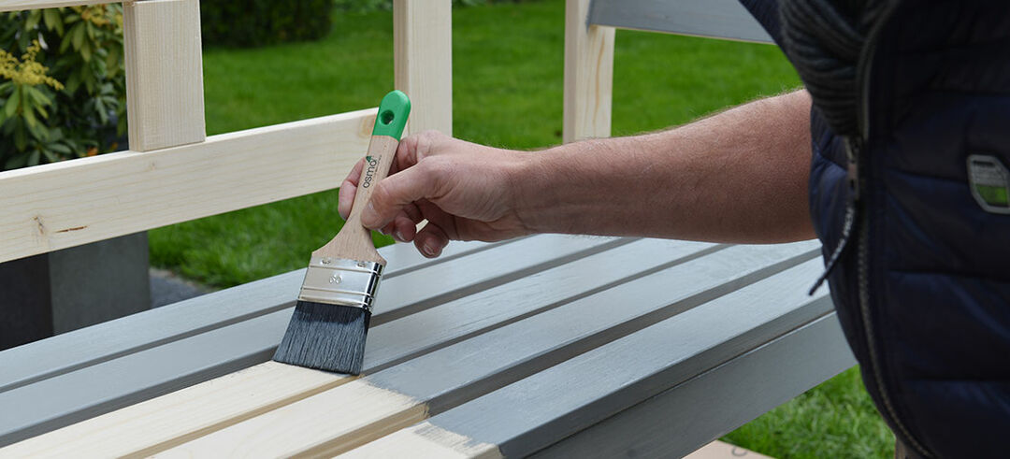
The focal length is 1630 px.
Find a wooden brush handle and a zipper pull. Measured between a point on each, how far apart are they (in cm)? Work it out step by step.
Wooden brush handle: at (368, 181), depth: about 128.4 cm
Zipper pull: at (849, 211), depth: about 101.0 cm
Difference across the image: about 32.1 cm
Depth difference = 128.4 - 101.0 = 27.4 cm
Distance = sqrt(difference across the image^2 + depth difference^2) = sqrt(32.1^2 + 27.4^2) = 42.2 cm
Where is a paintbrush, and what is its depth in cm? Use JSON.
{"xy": [344, 268], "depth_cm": 122.8}
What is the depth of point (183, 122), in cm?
140.2
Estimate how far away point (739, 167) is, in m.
1.236
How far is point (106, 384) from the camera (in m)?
1.158
